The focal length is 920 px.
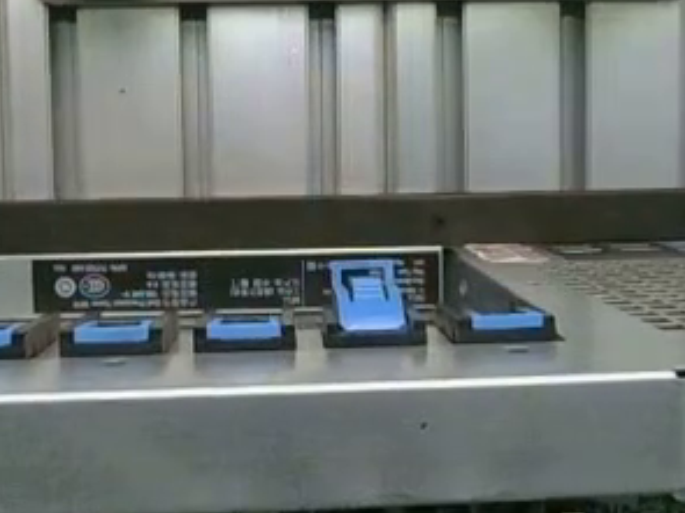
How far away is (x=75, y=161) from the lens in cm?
28.2

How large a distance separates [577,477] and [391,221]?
0.509 feet

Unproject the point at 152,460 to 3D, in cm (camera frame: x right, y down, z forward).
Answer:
(-2.5, 2.6, 12.1)

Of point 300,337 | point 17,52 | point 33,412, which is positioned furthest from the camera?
point 17,52

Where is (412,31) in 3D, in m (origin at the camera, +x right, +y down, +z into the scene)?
(0.022, -0.071, 0.283)

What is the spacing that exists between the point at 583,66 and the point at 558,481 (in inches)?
7.58

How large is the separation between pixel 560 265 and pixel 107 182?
140 mm

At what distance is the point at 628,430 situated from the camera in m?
0.12

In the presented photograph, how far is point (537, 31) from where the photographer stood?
285mm

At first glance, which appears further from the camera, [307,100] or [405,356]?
[307,100]

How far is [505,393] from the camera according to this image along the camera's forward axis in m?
0.12

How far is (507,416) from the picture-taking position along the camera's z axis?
0.403 ft

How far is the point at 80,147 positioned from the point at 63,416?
0.580 ft

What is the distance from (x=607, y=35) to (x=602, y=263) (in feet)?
0.30

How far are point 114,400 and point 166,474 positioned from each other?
12mm

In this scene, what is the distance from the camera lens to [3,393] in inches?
4.74

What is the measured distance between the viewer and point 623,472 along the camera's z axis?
125 millimetres

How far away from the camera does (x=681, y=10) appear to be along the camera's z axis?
0.29 meters

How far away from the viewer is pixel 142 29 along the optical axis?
0.28 metres

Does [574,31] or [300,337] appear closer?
[300,337]

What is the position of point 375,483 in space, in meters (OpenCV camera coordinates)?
(0.004, 0.030, 0.123)

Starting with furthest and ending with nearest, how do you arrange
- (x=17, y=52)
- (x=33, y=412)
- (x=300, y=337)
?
(x=17, y=52) > (x=300, y=337) > (x=33, y=412)
